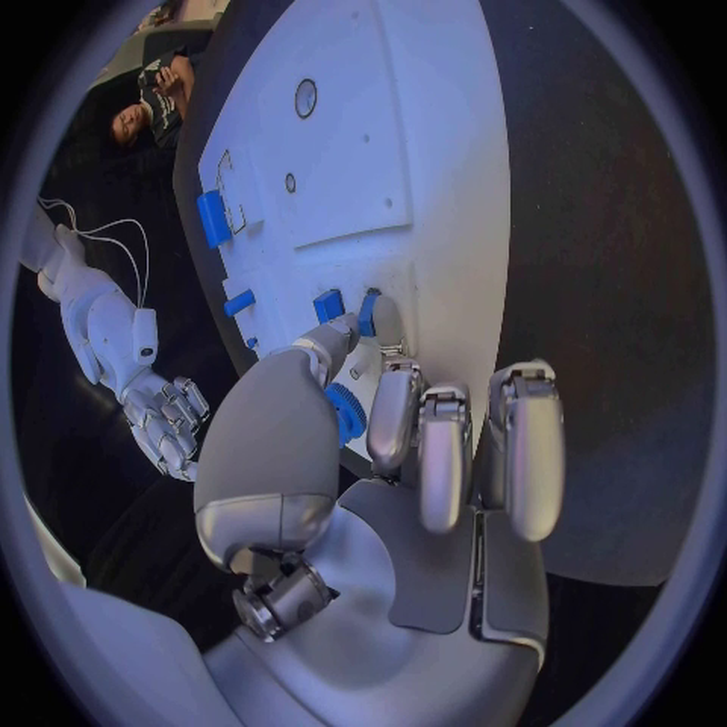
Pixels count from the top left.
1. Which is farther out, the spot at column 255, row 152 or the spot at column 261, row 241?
spot at column 261, row 241
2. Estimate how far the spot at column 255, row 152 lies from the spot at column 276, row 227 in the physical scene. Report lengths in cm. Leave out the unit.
6
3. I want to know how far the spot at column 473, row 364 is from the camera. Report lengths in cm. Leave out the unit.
12
